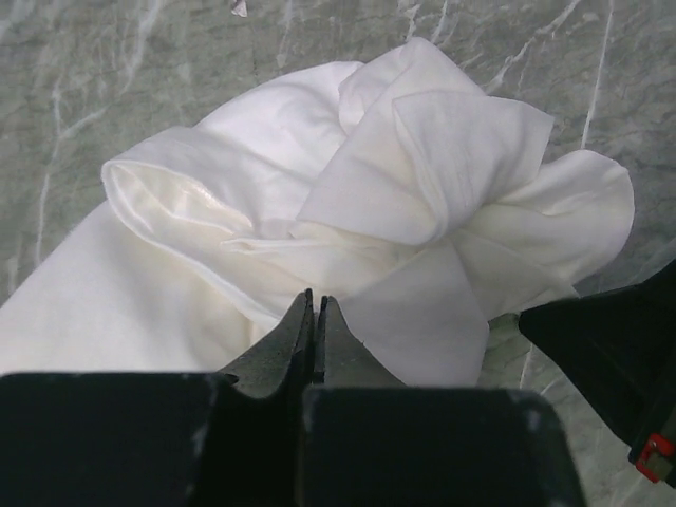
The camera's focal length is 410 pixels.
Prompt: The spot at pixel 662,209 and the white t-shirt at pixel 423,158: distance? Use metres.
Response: They're about 0.181 m apart.

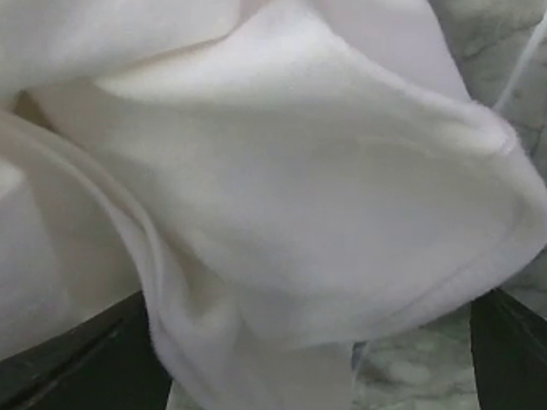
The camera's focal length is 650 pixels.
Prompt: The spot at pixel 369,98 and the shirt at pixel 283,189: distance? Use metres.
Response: They're about 0.028 m apart.

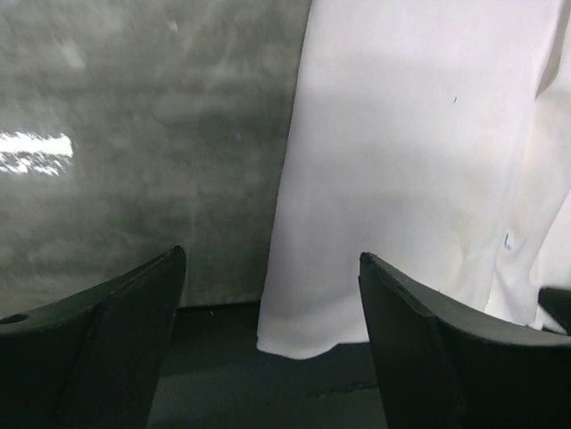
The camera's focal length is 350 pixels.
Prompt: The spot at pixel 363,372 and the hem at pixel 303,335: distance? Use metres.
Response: They're about 0.056 m apart.

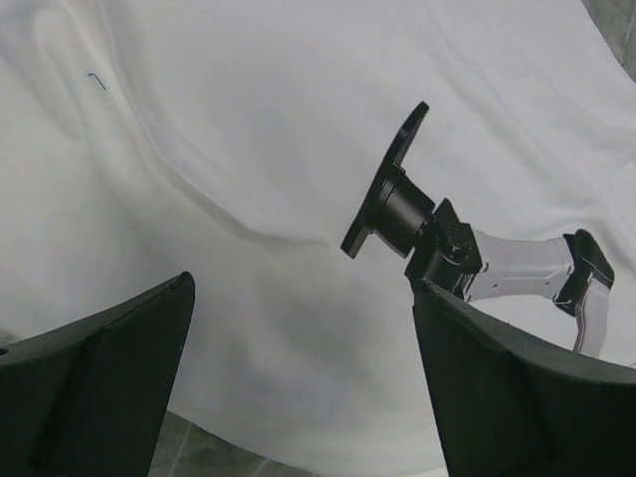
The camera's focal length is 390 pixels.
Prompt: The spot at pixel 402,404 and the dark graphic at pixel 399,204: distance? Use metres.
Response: They're about 0.121 m apart.

